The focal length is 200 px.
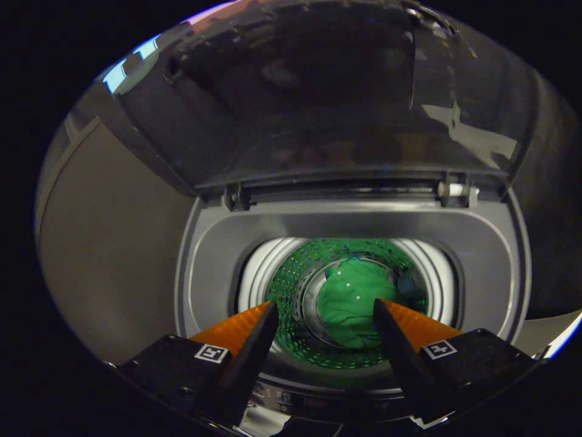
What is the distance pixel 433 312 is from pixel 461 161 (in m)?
0.207

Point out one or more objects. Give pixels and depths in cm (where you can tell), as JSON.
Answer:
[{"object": "round drum", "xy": [287, 285]}, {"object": "lid hinge", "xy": [453, 190], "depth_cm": 14.7}, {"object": "top-loading washing machine", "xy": [351, 221], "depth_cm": 20.4}, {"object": "green garment", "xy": [351, 300]}, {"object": "transparent lid", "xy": [327, 97]}, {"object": "plain grey panel", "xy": [108, 255]}]

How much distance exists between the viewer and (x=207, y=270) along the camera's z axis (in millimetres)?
234

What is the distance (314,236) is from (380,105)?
0.614 ft

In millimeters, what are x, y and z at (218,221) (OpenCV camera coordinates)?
(-94, 4, 241)

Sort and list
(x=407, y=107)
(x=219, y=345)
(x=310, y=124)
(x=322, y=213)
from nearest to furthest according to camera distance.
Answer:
(x=219, y=345)
(x=407, y=107)
(x=310, y=124)
(x=322, y=213)

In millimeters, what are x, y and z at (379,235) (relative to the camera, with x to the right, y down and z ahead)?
(104, 23, 215)

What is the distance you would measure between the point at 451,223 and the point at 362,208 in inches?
4.06

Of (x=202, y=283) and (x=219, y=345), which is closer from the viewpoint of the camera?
(x=219, y=345)

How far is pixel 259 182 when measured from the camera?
228 millimetres

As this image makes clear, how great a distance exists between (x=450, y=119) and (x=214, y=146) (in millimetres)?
224

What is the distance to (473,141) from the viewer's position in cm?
10.0

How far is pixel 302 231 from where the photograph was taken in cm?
24.1

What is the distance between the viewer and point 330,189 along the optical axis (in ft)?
0.691

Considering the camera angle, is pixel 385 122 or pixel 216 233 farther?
pixel 216 233

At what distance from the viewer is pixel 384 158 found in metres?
0.158

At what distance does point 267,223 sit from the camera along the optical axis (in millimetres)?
237

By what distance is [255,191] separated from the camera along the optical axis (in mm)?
242
